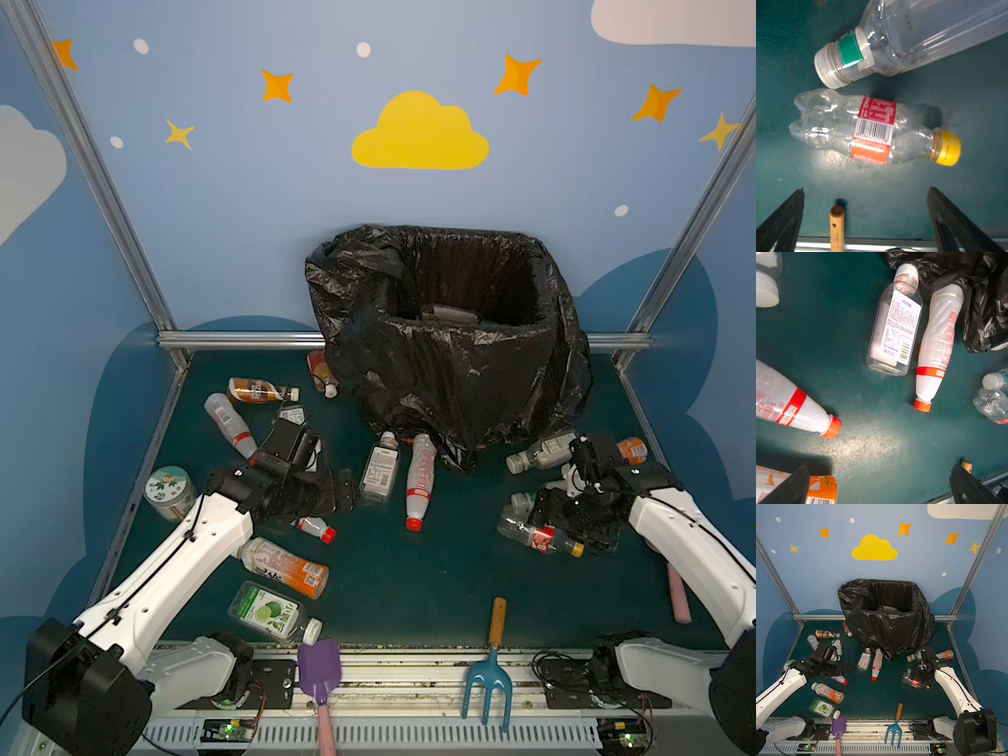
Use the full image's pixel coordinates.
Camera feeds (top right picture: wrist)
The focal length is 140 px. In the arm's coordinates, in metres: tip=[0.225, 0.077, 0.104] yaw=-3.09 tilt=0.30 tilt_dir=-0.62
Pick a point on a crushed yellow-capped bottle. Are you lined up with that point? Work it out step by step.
Crushed yellow-capped bottle: at (868, 128)
Where the gripper would land: (869, 164)
Error right in the picture: about 0.000 m
Error up in the picture: about 0.033 m
Picture right, in the arm's axes = (cos(yaw), sin(yaw)) = (cos(-3.09), sin(-3.09)) = (-0.999, -0.052)
Picture up, in the arm's axes = (-sin(yaw), cos(yaw)) = (0.052, -0.999)
Move = error right * picture right + error up * picture up = 0.000 * (-0.999, -0.052) + 0.033 * (0.052, -0.999) = (0.002, -0.033) m
Goal = tip + move = (0.225, 0.077) + (0.002, -0.033) = (0.227, 0.044) m
Length of the move = sqrt(0.002^2 + (-0.033)^2) = 0.033 m
Lined up (within 0.02 m)? 0.033 >= 0.02, so no
